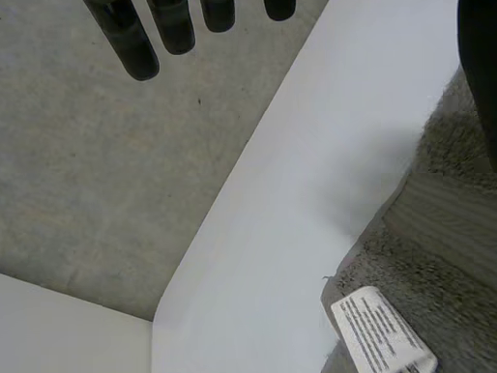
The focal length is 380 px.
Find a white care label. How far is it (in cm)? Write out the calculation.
Pixel: (383, 345)
Edge pixels: (352, 358), (411, 328)
Size in pixels = √((411 − 352)² + (358 − 328)²) = 66 px
Actual size ≈ 2.8 cm
Depth = focal length × actual size ÷ size in pixels = 380 × 2.8 ÷ 66 = 16.1 cm
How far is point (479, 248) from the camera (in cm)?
16.1
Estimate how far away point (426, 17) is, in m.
0.314
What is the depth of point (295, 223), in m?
0.336
